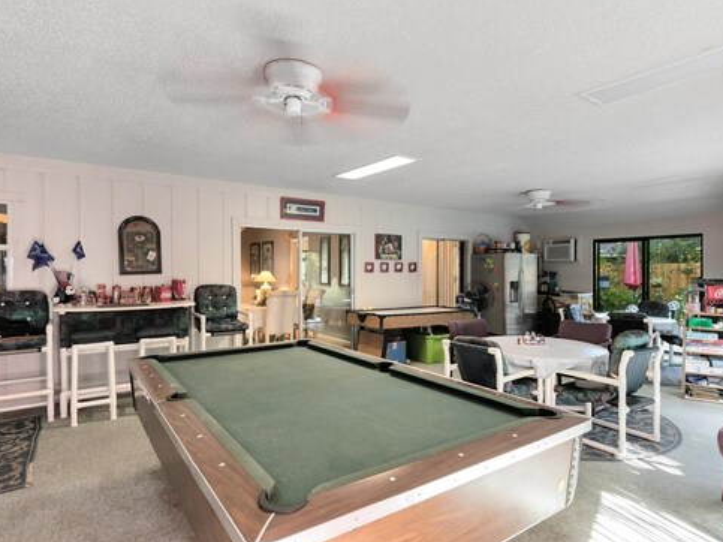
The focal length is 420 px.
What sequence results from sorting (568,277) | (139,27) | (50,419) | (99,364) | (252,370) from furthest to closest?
(568,277), (99,364), (50,419), (252,370), (139,27)

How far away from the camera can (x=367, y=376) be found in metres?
2.62

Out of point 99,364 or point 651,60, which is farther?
point 99,364

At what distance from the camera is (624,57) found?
2.21 metres

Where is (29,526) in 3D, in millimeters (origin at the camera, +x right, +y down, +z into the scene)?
(-1907, 1468, 2500)

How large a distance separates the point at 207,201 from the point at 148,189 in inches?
27.2

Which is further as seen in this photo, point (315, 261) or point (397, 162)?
point (315, 261)

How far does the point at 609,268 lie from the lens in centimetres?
890

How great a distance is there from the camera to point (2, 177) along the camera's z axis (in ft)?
14.6

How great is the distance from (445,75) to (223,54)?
4.11 ft

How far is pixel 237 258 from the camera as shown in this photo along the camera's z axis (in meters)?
5.83

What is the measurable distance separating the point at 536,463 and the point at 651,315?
7322 millimetres

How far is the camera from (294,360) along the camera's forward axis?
314cm

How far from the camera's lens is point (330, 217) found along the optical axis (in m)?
6.73

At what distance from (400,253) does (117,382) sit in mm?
4666

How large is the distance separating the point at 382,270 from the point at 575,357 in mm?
4222

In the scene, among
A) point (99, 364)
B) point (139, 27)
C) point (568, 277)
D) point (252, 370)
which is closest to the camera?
point (139, 27)

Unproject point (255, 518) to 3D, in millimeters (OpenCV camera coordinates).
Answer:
(-255, 600, 1035)

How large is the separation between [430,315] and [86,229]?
475 cm

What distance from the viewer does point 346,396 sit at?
2.22 meters

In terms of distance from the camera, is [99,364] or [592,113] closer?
[592,113]

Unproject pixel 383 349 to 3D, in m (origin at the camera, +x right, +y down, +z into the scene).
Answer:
(0.34, 1.16, 6.24)

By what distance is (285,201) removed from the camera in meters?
6.20
